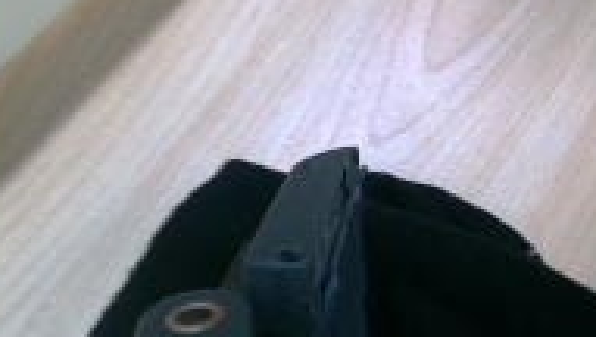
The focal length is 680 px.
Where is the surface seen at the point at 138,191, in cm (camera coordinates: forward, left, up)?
(18.6, 4.0, -0.6)

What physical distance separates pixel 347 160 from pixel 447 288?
5.1 cm

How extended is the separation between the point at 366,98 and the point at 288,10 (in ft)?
0.119

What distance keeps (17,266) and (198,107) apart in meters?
0.060

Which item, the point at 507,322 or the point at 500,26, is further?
the point at 500,26

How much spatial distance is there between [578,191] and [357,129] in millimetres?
65

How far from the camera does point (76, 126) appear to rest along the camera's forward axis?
0.635 feet

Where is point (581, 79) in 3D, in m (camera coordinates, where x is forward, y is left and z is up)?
(0.192, -0.085, 0.027)

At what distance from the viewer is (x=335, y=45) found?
0.653ft

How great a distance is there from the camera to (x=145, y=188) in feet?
0.612

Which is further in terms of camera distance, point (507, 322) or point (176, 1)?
point (176, 1)

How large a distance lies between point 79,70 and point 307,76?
2.45 inches

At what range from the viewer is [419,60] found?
7.72 inches

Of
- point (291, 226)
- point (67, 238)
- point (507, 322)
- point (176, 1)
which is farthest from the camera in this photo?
point (176, 1)

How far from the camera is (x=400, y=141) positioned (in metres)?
0.187

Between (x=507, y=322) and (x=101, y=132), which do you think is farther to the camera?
(x=101, y=132)

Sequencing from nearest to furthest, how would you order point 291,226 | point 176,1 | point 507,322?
point 291,226 → point 507,322 → point 176,1

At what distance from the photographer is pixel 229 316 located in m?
0.070

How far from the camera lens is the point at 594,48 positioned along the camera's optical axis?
19.5 centimetres

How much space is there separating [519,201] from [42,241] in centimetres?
12.4

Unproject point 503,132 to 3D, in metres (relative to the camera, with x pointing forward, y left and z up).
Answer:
(0.187, -0.059, 0.010)

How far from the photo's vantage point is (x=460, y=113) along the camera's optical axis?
0.190m

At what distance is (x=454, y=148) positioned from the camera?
18.6cm
